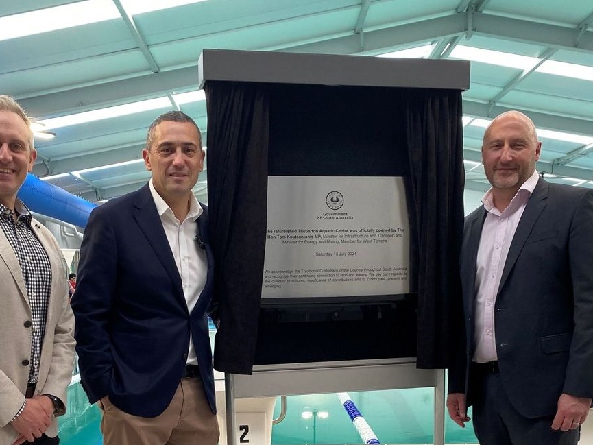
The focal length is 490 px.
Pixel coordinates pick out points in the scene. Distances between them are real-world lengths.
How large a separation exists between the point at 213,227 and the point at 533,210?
1.13 m

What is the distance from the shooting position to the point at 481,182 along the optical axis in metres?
17.7

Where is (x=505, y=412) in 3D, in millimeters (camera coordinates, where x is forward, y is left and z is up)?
(1738, -727, -661)

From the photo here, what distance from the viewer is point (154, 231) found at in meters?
1.59

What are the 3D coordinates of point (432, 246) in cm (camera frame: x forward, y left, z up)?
(177, -48, -9)

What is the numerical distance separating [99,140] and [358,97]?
27.3 ft

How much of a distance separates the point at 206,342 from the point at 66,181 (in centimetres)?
1167

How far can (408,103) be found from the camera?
1810 mm

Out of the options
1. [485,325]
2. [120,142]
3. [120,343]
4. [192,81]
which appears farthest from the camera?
[120,142]

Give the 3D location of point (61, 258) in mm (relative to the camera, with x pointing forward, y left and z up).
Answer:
(1597, 780, -118)

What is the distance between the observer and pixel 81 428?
4914 mm

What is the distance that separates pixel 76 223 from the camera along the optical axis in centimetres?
984

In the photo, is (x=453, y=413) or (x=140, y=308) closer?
(x=140, y=308)

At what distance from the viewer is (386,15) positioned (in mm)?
6559

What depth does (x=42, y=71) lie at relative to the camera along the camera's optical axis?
5.81m

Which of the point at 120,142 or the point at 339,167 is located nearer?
the point at 339,167

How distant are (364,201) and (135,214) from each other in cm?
82

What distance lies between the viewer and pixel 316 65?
165 cm

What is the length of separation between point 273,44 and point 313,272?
5.40 metres

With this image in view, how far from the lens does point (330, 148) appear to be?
72.0 inches

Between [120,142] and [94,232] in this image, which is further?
[120,142]

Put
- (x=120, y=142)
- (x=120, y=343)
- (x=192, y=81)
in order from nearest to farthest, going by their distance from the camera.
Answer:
(x=120, y=343) → (x=192, y=81) → (x=120, y=142)

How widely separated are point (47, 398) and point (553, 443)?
5.34ft
